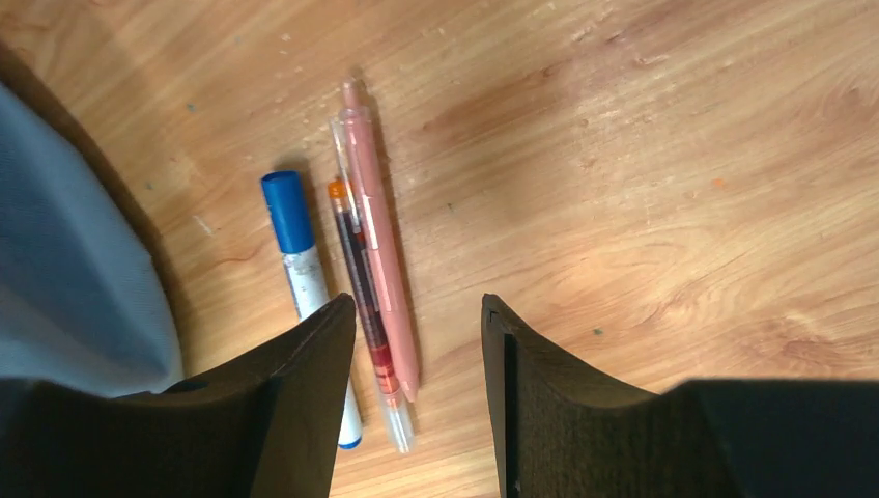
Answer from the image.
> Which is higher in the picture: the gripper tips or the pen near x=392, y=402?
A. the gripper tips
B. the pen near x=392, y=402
A
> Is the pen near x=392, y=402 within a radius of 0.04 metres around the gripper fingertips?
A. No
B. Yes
A
